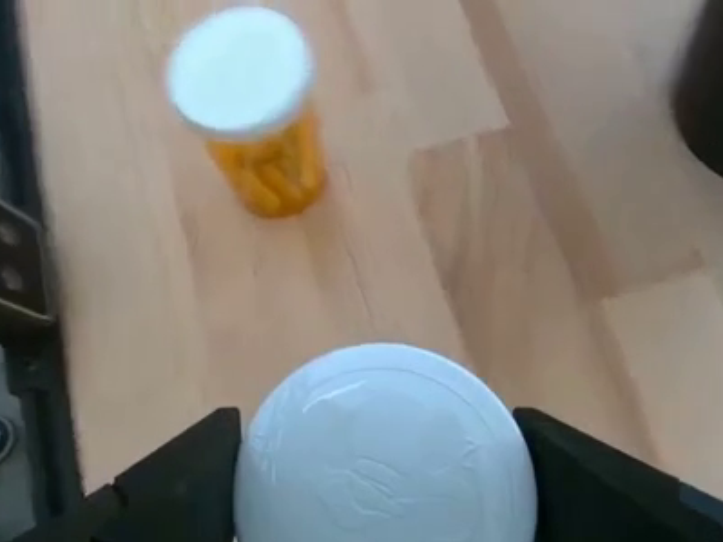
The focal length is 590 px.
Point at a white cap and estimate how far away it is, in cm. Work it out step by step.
Pixel: (241, 69)
Edge pixels: (167, 73), (314, 73)
Apparent size = 314 - 167 = 147 px
Physical size ≈ 4.6 cm
Distance from the camera = focal length * physical size / apparent size = 590 * 4.6 / 147 = 18.5 cm
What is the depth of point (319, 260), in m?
0.231
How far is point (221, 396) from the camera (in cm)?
22.2
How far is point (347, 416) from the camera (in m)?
0.099
